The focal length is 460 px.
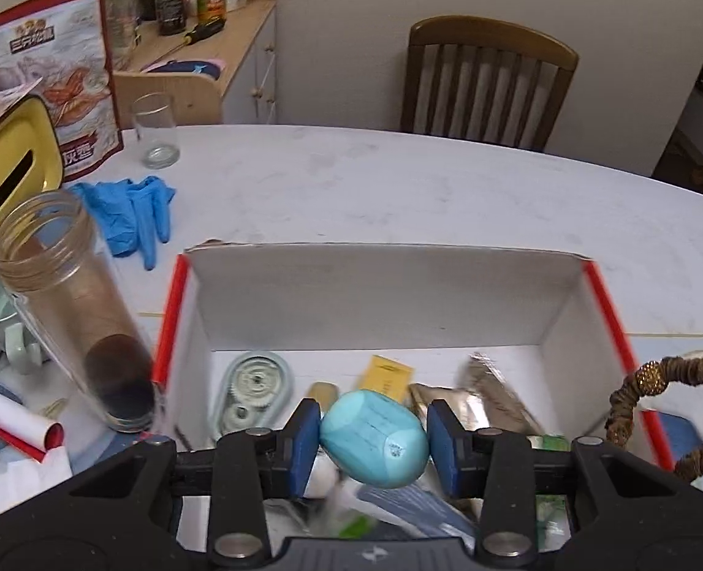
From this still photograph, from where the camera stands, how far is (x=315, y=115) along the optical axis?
4.044 feet

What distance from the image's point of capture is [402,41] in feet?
3.49

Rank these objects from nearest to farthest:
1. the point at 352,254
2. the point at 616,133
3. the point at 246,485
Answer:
the point at 246,485 → the point at 352,254 → the point at 616,133

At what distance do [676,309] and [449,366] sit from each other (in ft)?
0.96

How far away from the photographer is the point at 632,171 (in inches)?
52.44

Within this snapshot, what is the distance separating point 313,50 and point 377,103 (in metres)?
0.23

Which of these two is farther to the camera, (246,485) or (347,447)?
(347,447)

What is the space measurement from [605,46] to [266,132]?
3.450 feet

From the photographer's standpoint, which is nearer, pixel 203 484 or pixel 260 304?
pixel 203 484

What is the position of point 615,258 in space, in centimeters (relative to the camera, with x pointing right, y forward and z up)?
(29.9, 46.2, 3.3)

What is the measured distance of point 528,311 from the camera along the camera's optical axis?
336 mm

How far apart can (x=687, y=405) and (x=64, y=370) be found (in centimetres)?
50.7

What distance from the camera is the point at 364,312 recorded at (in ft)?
1.08

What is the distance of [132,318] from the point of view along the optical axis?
264 millimetres

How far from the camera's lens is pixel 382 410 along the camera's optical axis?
0.14m

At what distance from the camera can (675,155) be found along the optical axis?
7.490 ft

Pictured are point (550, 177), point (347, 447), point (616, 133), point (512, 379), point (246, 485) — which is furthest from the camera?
point (616, 133)

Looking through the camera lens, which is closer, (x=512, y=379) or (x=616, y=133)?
(x=512, y=379)

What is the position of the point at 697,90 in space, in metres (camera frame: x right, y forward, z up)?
(2.217, 2.150, 1.296)

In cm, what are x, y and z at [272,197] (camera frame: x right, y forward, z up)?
(-8.5, 48.3, 9.4)

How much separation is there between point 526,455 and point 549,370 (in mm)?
292

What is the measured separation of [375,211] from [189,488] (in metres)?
0.41

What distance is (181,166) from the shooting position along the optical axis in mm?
515
